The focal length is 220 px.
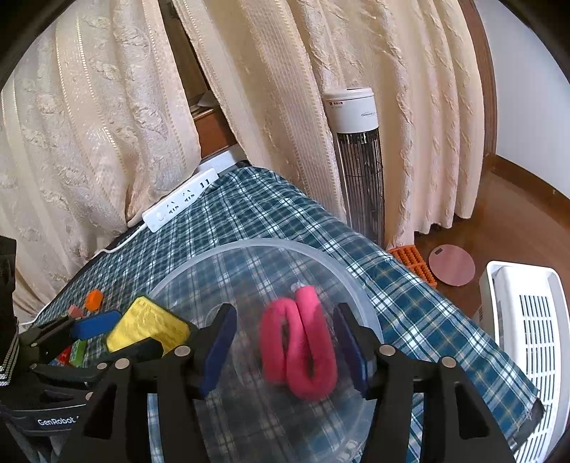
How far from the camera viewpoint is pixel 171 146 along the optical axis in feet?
1.089

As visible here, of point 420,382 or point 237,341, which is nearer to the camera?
point 420,382

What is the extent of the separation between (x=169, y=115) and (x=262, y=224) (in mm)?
281

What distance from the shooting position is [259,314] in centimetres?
18.5

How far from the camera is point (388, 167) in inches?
26.34

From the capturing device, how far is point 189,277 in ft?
0.717

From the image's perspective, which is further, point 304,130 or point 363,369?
point 304,130

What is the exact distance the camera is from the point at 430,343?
0.382 feet

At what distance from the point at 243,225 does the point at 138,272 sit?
0.665 feet

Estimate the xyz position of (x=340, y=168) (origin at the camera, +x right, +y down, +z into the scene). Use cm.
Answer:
(12.9, -19.7, 49.0)

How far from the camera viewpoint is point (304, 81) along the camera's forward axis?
12.50 inches

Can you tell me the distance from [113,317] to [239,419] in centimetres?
14.8

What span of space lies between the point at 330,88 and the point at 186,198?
406mm

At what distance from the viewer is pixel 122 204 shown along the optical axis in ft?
1.301

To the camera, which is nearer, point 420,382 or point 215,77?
point 420,382

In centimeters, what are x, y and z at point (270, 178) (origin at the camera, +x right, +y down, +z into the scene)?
(-2.9, -13.2, 38.7)

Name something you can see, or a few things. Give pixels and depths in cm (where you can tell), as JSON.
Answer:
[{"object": "pink rolled cloth", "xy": [299, 349], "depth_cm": 13.3}, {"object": "pink disc", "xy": [451, 265], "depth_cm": 88.1}, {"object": "white basket", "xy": [531, 321]}, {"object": "clear plastic bowl", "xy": [271, 244]}, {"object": "tower heater", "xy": [360, 160], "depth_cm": 49.2}]

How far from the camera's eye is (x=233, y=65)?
1.162ft
